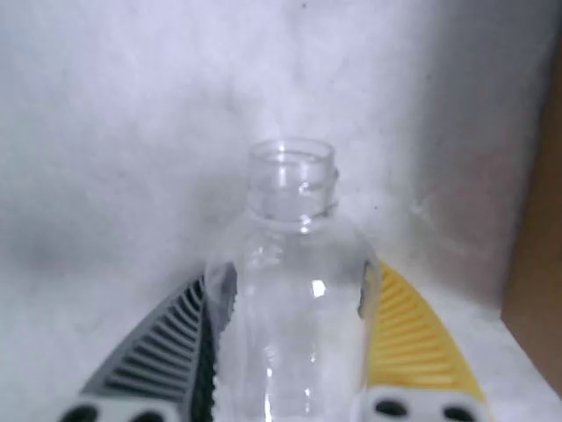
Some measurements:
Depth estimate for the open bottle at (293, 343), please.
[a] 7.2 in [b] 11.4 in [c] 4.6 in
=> [c]
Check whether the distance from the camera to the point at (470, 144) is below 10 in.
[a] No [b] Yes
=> [b]
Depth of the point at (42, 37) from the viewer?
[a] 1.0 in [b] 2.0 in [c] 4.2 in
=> [c]
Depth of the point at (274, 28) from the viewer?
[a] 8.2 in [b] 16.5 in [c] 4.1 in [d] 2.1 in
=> [c]
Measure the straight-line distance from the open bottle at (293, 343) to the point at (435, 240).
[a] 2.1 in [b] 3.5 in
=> [a]
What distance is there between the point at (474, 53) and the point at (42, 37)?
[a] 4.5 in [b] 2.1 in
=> [a]
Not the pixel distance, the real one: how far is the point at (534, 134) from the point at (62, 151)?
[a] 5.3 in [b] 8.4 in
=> [a]
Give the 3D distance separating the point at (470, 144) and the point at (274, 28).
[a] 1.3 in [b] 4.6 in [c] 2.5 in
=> [c]
